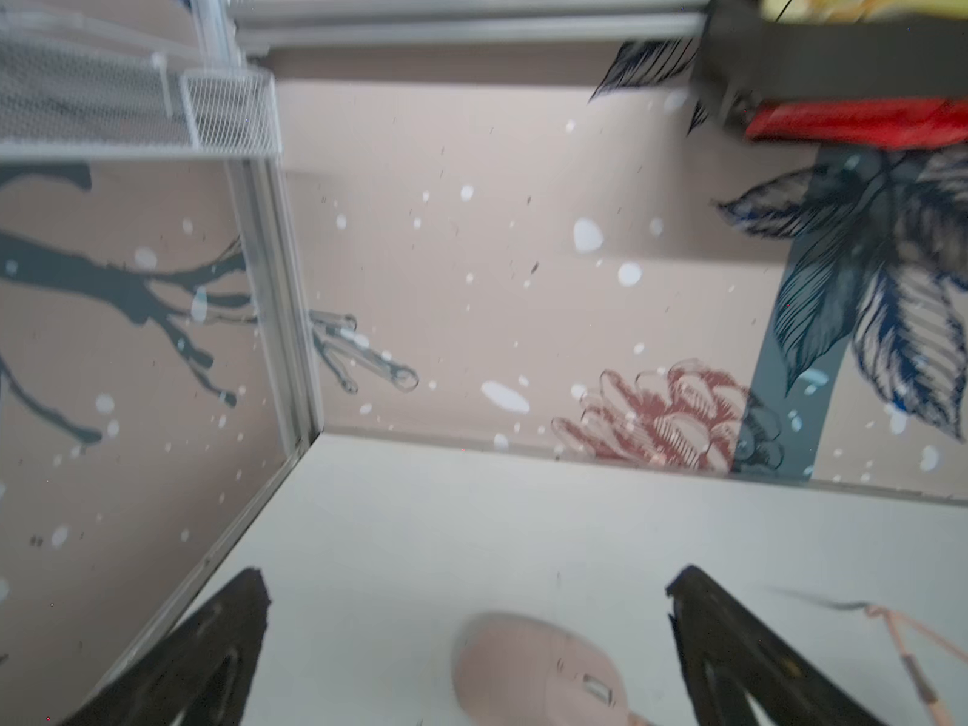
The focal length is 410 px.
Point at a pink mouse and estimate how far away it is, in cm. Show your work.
Pixel: (543, 672)
Edge pixels: (451, 668), (617, 668)
Apparent span = 617 - 451 = 166 px
Real span: about 11.1 cm
Distance = focal length * real span / apparent span = 410 * 11.1 / 166 = 27.4 cm
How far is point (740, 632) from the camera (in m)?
0.07
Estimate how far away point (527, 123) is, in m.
0.40
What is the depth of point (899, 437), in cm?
45.9
